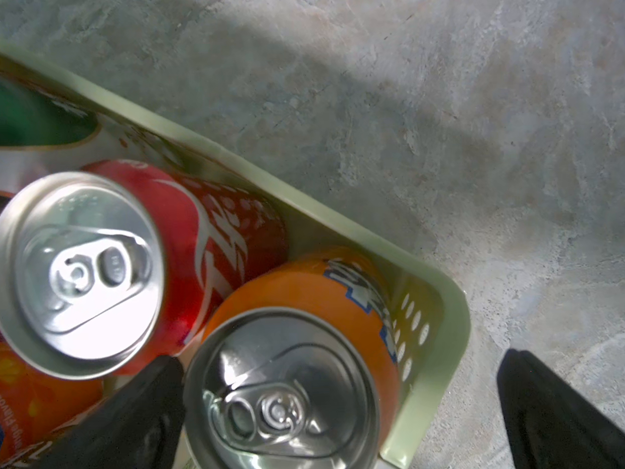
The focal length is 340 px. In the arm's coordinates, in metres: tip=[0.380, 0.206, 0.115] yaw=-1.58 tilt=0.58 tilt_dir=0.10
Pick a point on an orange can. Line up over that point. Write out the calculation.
Orange can: pixel (279, 401)
Going straight down, the gripper lands at: (353, 425)
Offset right in the image ≈ -0.018 m
Offset up in the image ≈ 0.010 m
Image right, in the arm's axes = (cos(yaw), sin(yaw)) = (cos(-1.58), sin(-1.58)) = (-0.009, -1.000)
Image up, in the arm's axes = (-sin(yaw), cos(yaw)) = (1.000, -0.009)
Move = offset right × image right + offset up × image up = -0.018 × (-0.009, -1.000) + 0.010 × (1.000, -0.009) = (0.010, 0.018) m
Goal = tip + move = (0.380, 0.206) + (0.010, 0.018) = (0.390, 0.224) m
Distance to move = √(0.010² + 0.018²) = 0.021 m
Already lined up (within 0.02 m)? 0.021 ≥ 0.02, so no
